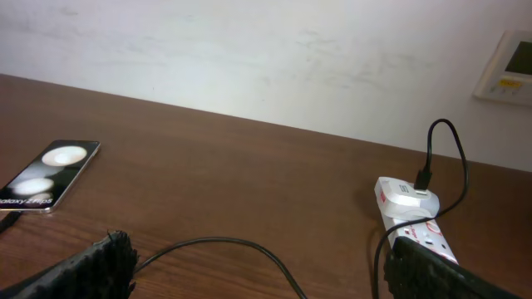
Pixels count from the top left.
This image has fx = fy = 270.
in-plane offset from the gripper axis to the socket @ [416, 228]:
19 cm right, then 16 cm down
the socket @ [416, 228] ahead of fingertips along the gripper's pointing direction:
19 cm
